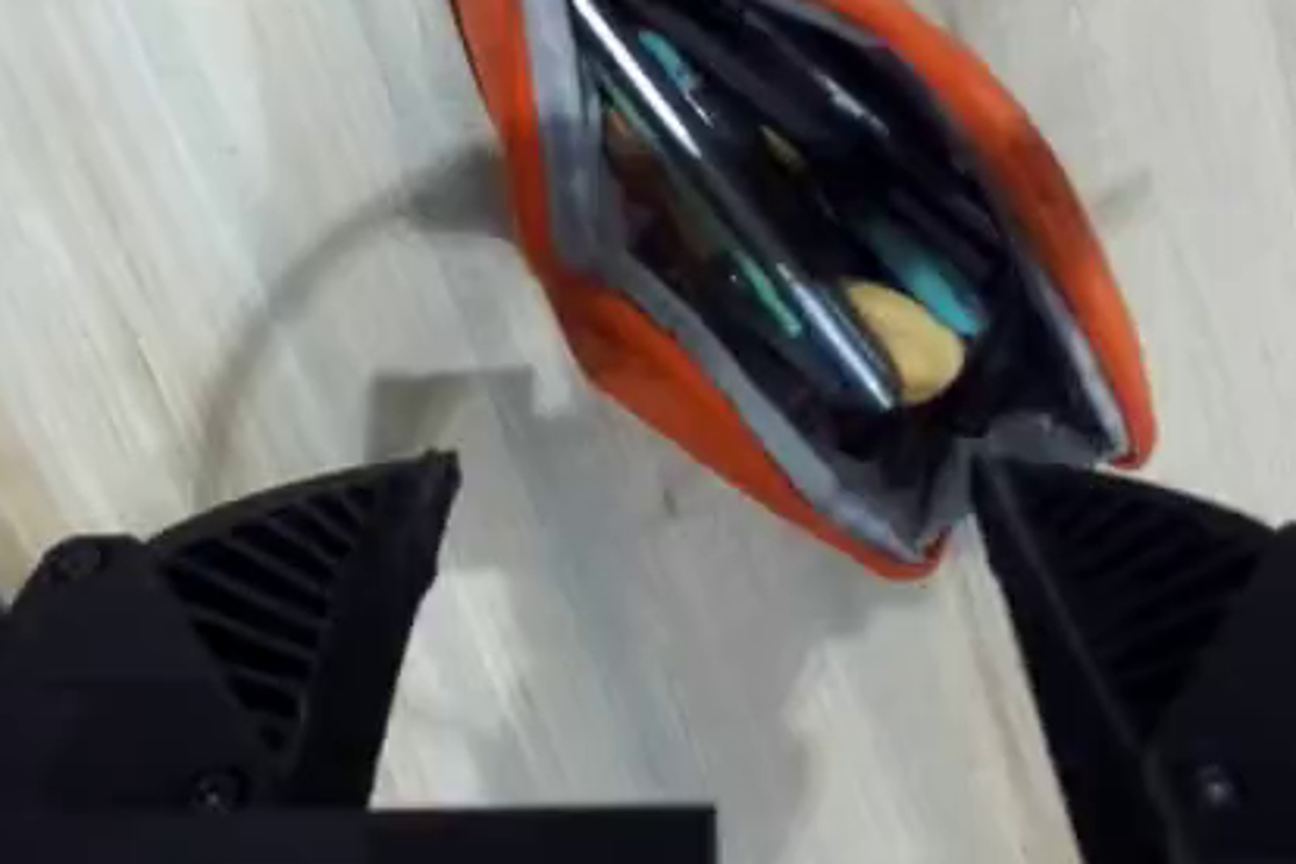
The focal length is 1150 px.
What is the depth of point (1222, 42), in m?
0.332
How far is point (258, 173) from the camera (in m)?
0.319
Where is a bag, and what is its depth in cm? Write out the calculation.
Pixel: (624, 352)
Endpoints: (539, 277), (978, 57)
Span in pixels = sqrt((978 - 539)**2 + (277 - 57)**2) = 491 px
True span ~ 10.9 cm
Depth = focal length * true span / span in pixels = 1150 * 10.9 / 491 = 25.5 cm
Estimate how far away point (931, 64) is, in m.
0.248
